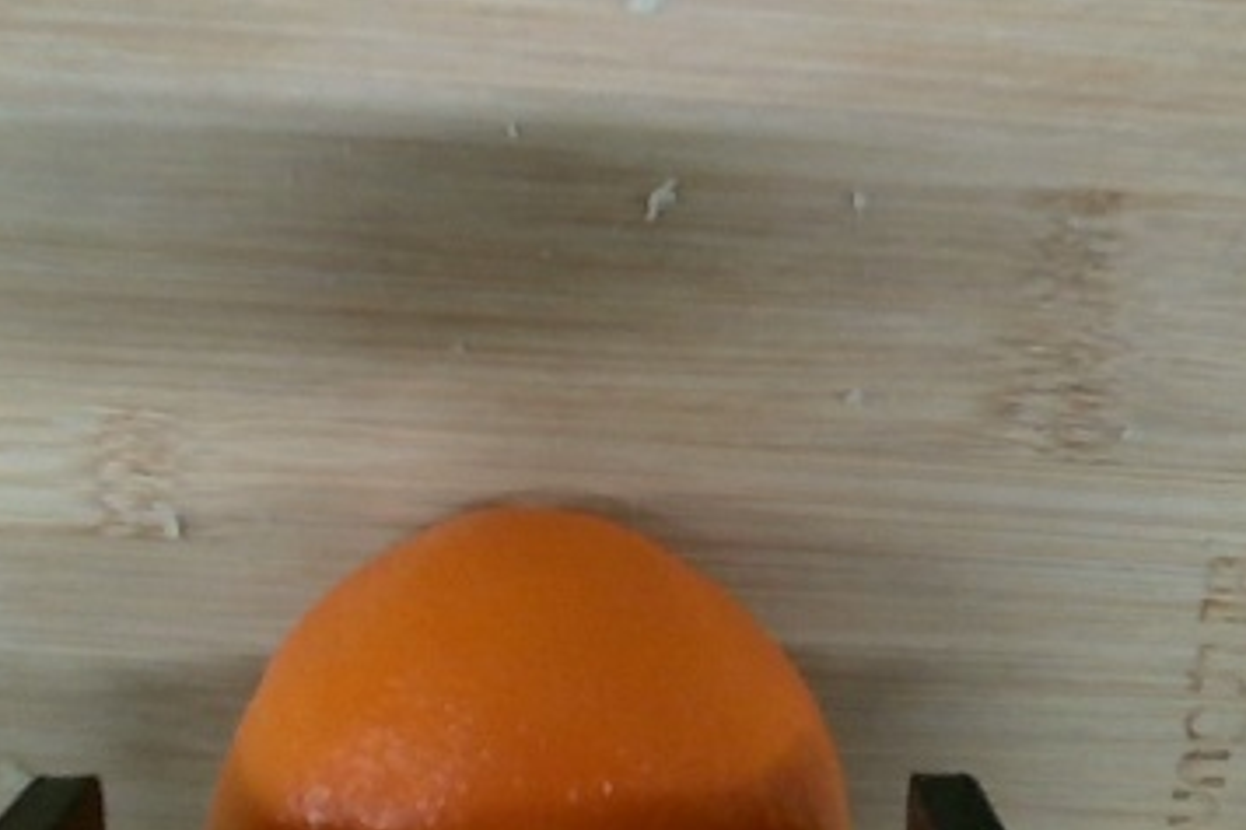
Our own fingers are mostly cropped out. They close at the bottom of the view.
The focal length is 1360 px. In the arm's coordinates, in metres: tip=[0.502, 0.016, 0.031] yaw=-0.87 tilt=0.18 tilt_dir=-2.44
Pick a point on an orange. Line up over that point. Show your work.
Orange: at (526, 810)
Where the gripper would land: (510, 805)
Error right in the image ≈ 0.004 m
Error up in the image ≈ 0.017 m
Image right, in the arm's axes = (cos(yaw), sin(yaw)) = (cos(-0.87), sin(-0.87)) = (0.645, -0.764)
Image up, in the arm's axes = (-sin(yaw), cos(yaw)) = (0.764, 0.645)
Move = error right * image right + error up * image up = 0.004 * (0.645, -0.764) + 0.017 * (0.764, 0.645) = (0.016, 0.008) m
Target = tip + move = (0.502, 0.016) + (0.016, 0.008) = (0.518, 0.024) m
Length of the move = sqrt(0.016^2 + 0.008^2) = 0.018 m
Lined up before moving (within 0.02 m)? 0.018 < 0.02, so yes
